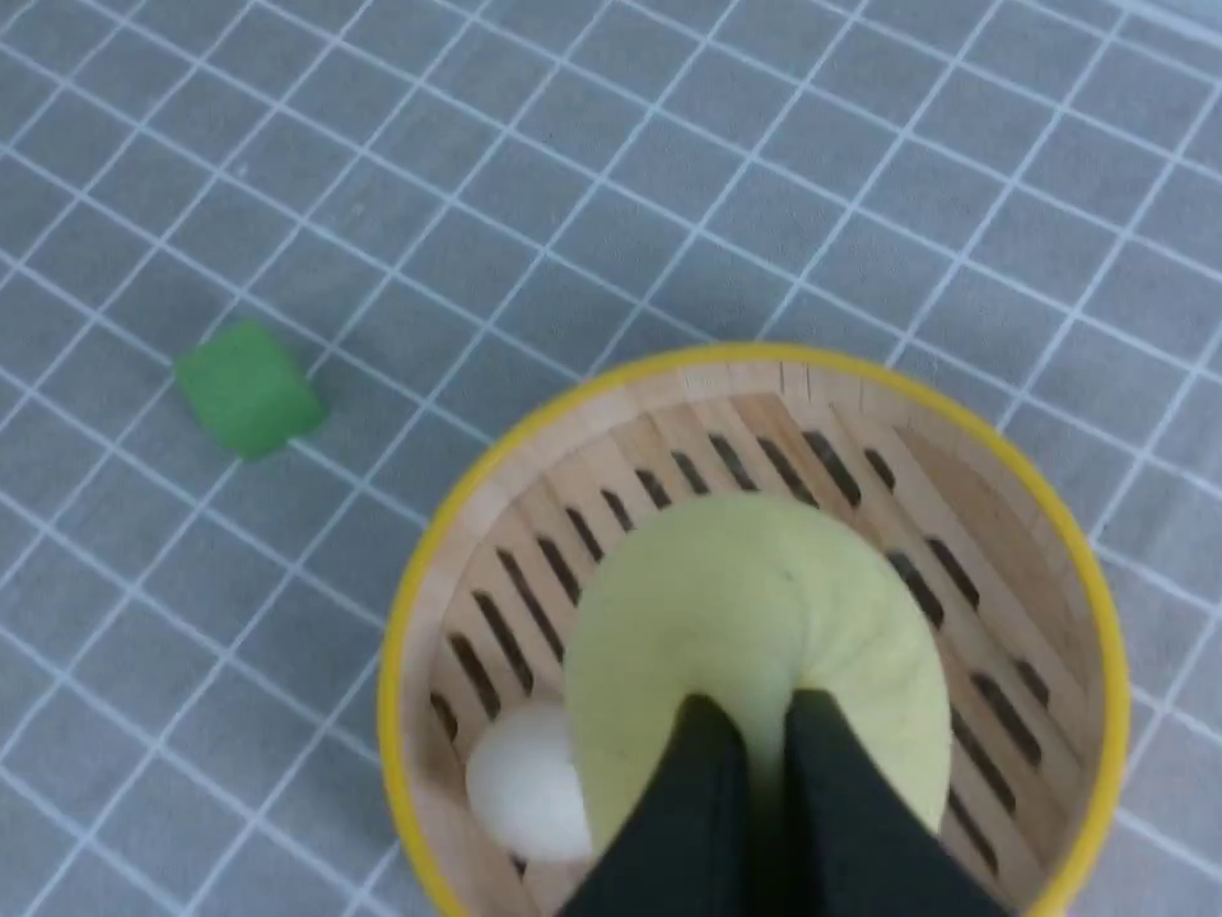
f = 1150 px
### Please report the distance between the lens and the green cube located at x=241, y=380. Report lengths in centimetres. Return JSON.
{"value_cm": 44}

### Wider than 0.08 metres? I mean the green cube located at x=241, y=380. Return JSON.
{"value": false}

